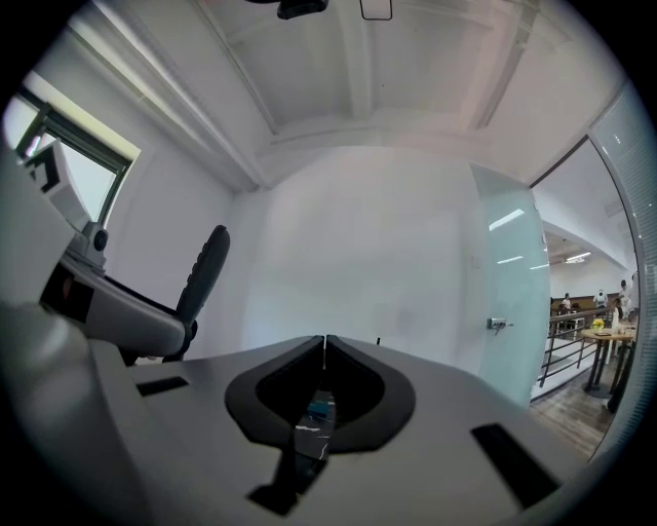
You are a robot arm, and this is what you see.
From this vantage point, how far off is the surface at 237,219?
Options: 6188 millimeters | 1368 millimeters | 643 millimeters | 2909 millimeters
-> 1368 millimeters
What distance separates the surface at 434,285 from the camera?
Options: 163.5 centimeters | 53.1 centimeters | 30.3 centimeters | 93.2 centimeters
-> 93.2 centimeters
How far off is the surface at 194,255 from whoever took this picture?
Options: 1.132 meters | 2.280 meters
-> 1.132 meters
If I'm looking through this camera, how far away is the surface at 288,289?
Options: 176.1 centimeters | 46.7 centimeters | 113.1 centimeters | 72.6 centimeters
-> 113.1 centimeters
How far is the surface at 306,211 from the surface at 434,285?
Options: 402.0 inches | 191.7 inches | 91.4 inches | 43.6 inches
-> 43.6 inches
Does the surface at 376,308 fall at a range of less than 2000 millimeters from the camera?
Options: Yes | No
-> Yes
